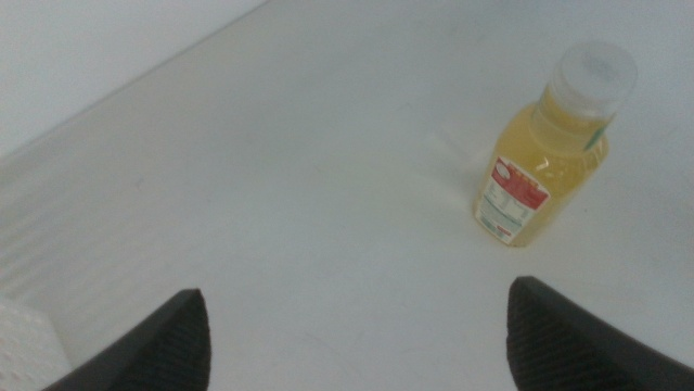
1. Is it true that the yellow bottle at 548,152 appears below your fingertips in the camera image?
no
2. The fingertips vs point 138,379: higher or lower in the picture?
higher
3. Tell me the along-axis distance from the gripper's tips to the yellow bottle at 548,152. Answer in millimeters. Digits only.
183
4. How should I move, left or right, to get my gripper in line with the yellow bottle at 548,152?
right
